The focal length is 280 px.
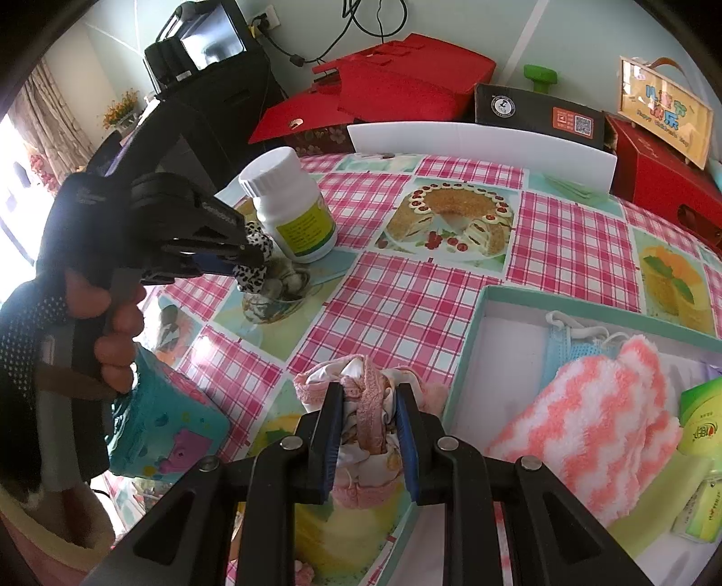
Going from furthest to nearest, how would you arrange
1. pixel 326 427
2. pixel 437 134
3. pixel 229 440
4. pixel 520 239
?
pixel 437 134 → pixel 520 239 → pixel 229 440 → pixel 326 427

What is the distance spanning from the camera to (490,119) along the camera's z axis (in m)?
0.255

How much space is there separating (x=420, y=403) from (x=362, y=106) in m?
0.429

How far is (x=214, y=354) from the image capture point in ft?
0.730

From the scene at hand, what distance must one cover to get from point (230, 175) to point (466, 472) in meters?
0.747

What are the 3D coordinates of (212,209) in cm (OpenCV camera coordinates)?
(-7.6, -5.4, 11.5)

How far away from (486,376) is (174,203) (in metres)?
0.184

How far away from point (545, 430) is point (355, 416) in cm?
7.6

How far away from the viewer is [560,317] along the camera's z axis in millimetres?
138

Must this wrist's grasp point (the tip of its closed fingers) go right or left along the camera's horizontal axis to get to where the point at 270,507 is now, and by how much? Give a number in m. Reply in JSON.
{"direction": "left", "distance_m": 0.023}

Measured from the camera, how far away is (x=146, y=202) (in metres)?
0.081

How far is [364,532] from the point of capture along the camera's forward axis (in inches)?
4.74

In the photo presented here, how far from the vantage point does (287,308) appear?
0.746ft

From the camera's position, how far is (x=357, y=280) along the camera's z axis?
0.733ft

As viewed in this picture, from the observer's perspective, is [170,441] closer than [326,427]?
No

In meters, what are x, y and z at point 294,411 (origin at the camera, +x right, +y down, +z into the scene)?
(-0.047, 0.063, 0.173)

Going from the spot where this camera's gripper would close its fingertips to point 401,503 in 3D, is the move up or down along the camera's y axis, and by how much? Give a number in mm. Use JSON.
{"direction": "down", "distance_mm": 65}

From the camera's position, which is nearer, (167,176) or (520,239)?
(167,176)

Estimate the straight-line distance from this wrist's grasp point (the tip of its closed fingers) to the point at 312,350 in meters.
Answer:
0.078

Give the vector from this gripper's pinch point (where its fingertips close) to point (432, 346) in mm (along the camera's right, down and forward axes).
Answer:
(42, -18, 43)

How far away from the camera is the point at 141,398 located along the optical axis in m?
0.110

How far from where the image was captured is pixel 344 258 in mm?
242

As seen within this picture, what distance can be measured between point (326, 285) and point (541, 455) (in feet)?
0.649

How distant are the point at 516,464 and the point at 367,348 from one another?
13.1 cm

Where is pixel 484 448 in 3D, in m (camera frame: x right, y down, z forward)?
(0.064, 0.070, 0.127)

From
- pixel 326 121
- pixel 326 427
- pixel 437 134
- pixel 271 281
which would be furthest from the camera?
pixel 326 121

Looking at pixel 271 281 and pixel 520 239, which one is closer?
pixel 520 239
